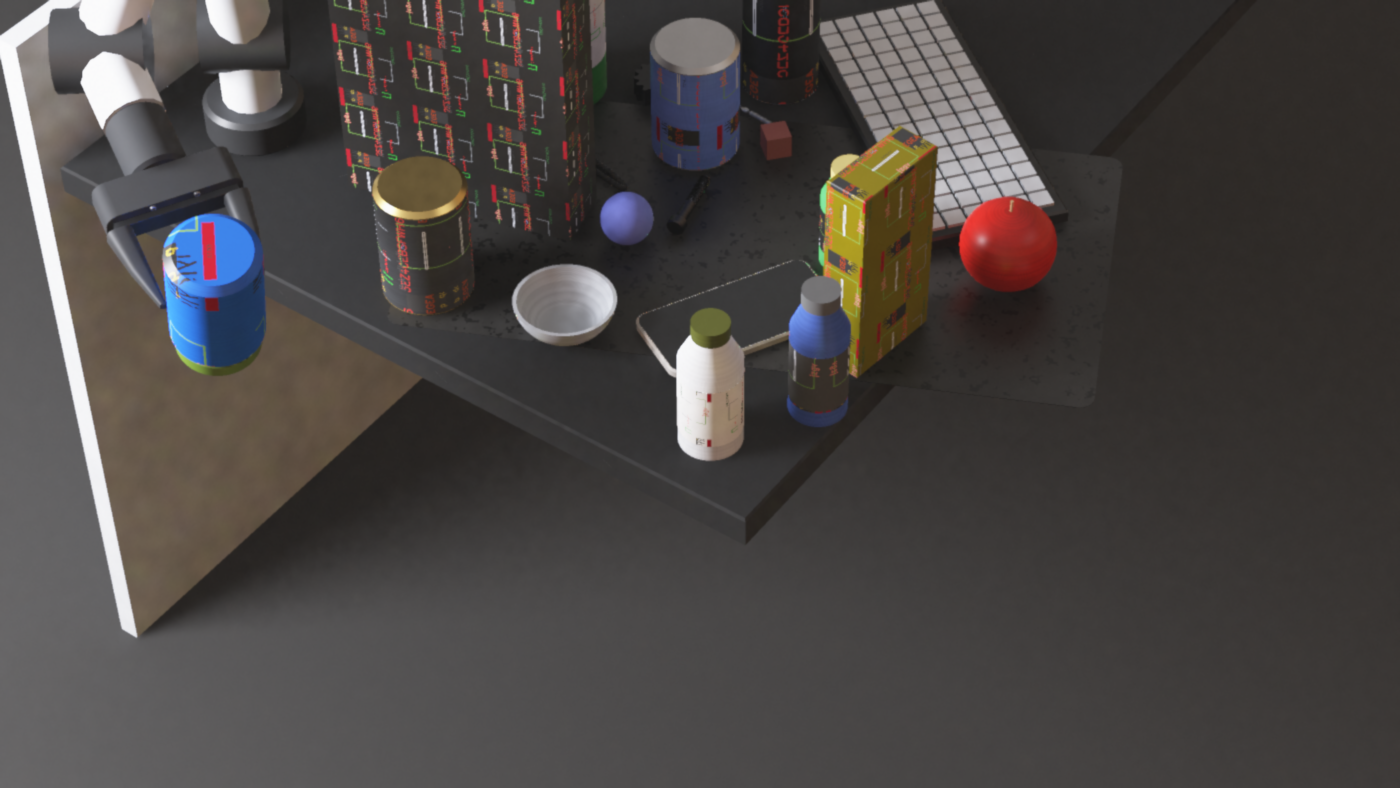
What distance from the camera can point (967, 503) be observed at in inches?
122.19

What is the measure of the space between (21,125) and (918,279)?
76.4cm

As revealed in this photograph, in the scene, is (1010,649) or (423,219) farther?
(1010,649)

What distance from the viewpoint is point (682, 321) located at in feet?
7.883

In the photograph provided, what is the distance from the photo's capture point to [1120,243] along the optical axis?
3382 millimetres

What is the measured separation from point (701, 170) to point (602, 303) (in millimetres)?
191

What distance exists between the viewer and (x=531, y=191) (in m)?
2.458

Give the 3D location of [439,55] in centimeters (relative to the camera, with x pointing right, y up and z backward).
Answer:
(-20.5, 26.6, -239.1)

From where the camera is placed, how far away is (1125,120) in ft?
8.504

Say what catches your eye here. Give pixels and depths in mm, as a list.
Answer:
- jar (215, 293): 2143 mm
- can (424, 235): 2355 mm

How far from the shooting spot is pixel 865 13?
2.671 meters

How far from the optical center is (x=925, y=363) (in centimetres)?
238.0

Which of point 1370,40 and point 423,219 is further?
point 1370,40

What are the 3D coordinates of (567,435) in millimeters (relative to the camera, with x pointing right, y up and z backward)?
(-102, -32, -2337)

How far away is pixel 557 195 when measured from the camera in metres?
2.450

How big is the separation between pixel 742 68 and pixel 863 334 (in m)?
0.365

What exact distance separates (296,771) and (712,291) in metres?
0.731

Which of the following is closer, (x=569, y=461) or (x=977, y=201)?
(x=977, y=201)
